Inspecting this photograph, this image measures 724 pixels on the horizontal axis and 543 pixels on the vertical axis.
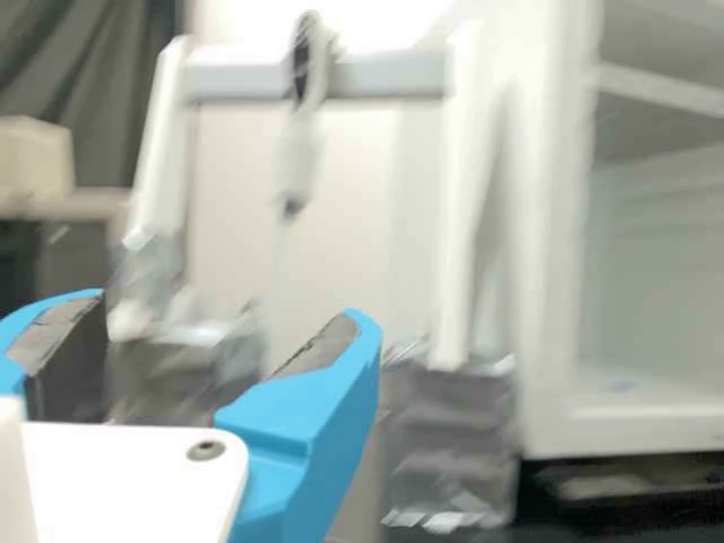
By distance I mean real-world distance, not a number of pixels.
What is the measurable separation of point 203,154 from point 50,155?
0.33m

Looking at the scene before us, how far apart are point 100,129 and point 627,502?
151.1 centimetres

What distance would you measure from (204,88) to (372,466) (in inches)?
14.12

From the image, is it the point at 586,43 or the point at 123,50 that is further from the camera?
the point at 123,50

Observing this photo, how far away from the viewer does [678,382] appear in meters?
0.53

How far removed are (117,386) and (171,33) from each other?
1.27m

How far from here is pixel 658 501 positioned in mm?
367

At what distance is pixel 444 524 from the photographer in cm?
34.2

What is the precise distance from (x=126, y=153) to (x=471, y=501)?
1.41 metres

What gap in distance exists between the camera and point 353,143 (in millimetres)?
1167

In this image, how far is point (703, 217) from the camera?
551mm

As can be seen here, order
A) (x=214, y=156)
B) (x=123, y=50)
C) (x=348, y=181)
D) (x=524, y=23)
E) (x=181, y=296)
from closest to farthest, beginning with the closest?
1. (x=524, y=23)
2. (x=181, y=296)
3. (x=348, y=181)
4. (x=214, y=156)
5. (x=123, y=50)

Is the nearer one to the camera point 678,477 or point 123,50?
point 678,477

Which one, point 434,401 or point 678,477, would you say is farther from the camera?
point 678,477

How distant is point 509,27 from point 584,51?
0.08 meters

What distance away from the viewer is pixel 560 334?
374 mm

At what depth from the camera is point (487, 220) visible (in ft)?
1.39

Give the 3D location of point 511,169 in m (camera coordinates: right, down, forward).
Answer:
(0.119, -0.084, 0.407)

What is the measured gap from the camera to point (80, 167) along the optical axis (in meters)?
1.38

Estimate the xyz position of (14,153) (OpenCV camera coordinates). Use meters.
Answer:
(-0.748, -0.251, 1.059)

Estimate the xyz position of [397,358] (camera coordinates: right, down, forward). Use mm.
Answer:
(22, 62, 350)

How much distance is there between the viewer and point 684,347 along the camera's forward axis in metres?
0.54

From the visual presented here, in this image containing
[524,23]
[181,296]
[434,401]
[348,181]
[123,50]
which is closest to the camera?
[434,401]
